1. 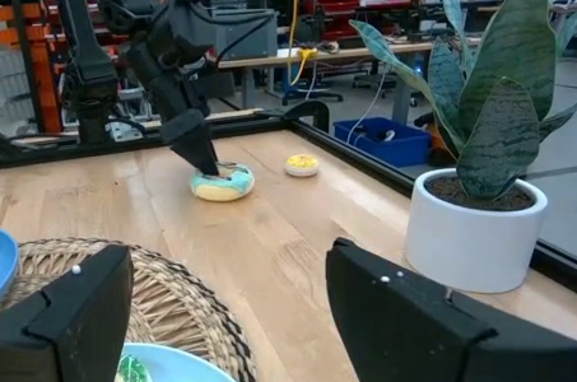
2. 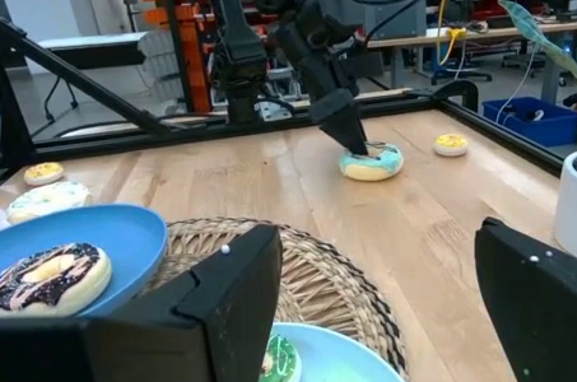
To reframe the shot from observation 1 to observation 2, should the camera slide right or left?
left
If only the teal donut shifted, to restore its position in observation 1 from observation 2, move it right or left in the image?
left
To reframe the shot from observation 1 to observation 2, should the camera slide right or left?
left
